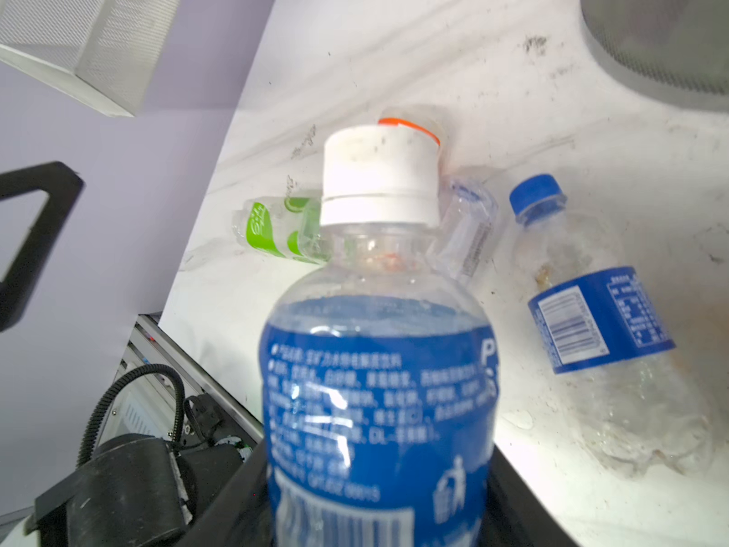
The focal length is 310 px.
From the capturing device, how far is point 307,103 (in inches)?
15.29

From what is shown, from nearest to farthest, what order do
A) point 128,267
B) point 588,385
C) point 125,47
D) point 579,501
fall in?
point 588,385
point 579,501
point 125,47
point 128,267

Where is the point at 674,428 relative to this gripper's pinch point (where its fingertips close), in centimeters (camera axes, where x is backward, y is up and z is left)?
(-3.7, -1.5, -13.5)

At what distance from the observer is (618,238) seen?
0.655 feet

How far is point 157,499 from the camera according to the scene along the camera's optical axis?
221 mm

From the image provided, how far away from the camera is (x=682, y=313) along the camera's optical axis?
0.18 meters

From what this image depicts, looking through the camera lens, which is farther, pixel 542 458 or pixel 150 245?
pixel 150 245

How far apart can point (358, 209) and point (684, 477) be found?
0.23 metres

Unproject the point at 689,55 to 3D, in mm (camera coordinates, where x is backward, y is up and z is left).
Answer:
(-165, 114, -184)

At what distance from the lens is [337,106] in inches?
14.15

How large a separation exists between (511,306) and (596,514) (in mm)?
123

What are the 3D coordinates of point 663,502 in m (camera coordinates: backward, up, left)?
(-0.169, -0.119, -0.167)

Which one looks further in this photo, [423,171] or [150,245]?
[150,245]

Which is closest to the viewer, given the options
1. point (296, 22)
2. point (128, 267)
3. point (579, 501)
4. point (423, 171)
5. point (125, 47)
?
point (423, 171)

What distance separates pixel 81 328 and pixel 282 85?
1.406 feet

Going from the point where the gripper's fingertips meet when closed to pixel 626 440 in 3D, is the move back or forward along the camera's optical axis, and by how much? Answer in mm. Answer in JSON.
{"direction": "forward", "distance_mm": 45}

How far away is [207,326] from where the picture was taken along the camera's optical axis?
41.0 centimetres

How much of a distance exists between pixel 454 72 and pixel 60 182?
304 millimetres

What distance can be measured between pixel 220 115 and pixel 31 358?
0.40 metres

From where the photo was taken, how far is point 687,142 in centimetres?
19.0

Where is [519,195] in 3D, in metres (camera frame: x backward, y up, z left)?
(-0.201, 0.049, -0.104)

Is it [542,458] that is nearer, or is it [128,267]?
[542,458]

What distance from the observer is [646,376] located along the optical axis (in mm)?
140

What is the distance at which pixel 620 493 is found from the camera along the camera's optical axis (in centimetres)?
17.9

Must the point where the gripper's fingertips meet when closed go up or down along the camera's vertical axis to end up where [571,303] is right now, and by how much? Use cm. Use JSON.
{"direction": "up", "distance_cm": 3.4}

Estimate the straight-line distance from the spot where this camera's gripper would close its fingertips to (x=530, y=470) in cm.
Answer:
16.8

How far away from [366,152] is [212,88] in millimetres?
529
